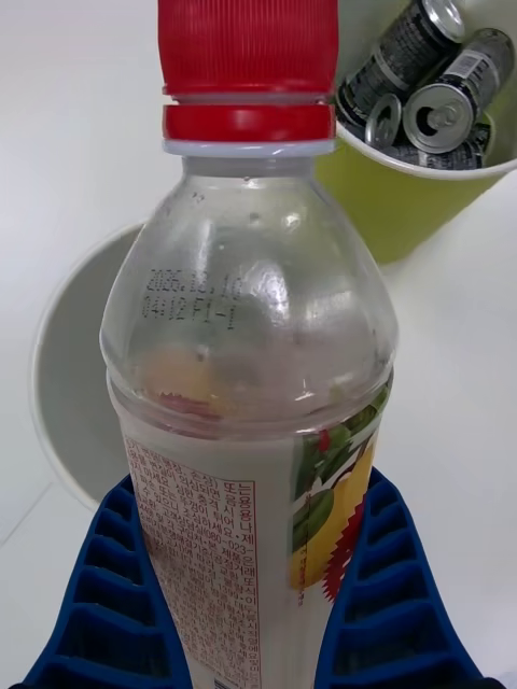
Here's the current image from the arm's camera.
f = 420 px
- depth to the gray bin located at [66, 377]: 28.2 centimeters
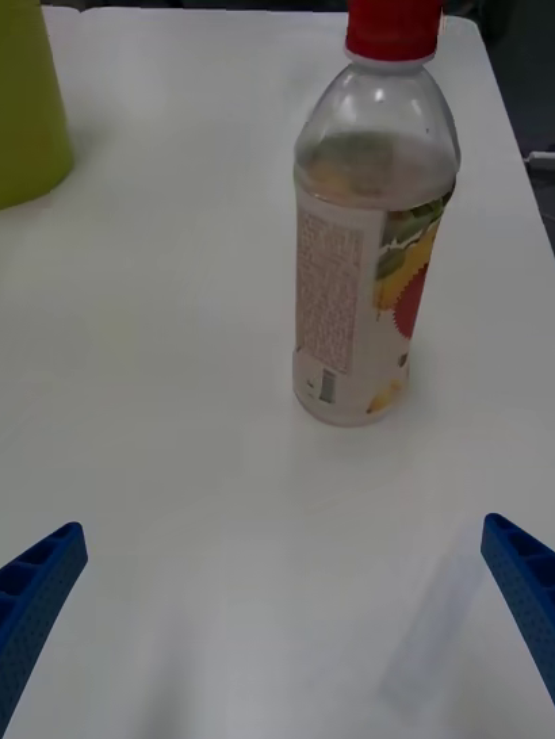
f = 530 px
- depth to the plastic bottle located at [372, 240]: 21.3 centimeters
